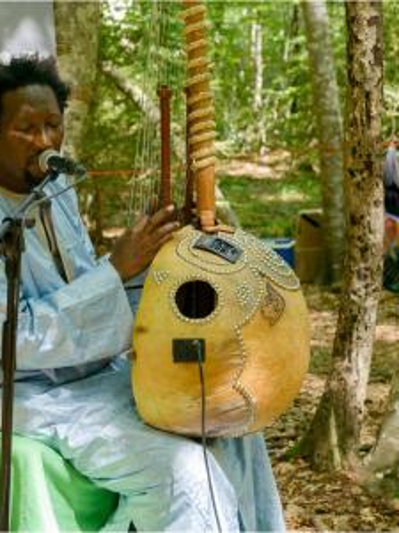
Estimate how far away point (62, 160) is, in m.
2.581
